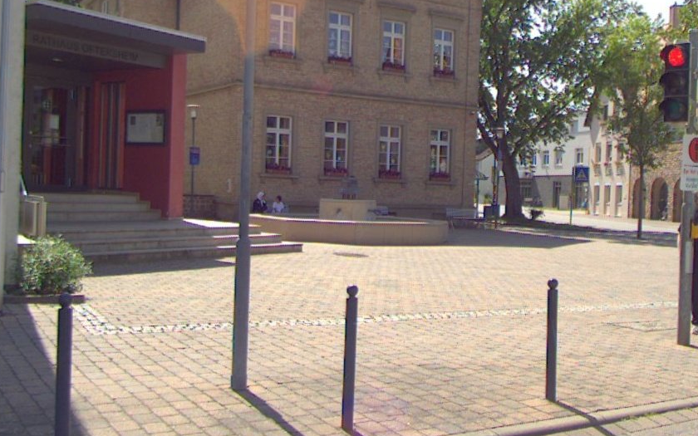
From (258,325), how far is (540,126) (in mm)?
35210

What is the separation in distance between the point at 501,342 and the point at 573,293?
449cm

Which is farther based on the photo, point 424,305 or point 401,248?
point 401,248

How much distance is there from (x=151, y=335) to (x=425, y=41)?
1098 inches

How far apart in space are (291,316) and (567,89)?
35.0 metres

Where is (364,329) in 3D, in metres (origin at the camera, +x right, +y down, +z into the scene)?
(0.16, 1.12, 8.57)

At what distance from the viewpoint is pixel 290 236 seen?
20736mm

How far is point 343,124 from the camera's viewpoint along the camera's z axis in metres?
32.3

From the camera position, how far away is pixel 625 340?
8605 millimetres

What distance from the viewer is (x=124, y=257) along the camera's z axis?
13.7m

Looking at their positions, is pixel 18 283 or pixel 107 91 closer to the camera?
pixel 18 283

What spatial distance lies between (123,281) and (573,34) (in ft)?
129

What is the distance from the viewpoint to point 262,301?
32.4 feet

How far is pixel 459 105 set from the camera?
35.0m

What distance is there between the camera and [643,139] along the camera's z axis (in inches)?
1292

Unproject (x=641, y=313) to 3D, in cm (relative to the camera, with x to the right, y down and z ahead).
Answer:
(375, 118, 1049)

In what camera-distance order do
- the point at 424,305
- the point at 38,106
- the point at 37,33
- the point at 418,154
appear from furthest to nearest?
the point at 418,154 → the point at 38,106 → the point at 37,33 → the point at 424,305

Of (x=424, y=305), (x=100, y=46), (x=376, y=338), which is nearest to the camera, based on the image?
(x=376, y=338)

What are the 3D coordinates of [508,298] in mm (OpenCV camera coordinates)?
(2190, 1059, 11285)

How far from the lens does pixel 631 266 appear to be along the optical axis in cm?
1707

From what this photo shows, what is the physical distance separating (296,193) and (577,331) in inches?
897

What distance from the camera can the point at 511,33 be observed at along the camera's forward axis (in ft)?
131

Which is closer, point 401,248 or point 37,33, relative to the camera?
point 37,33
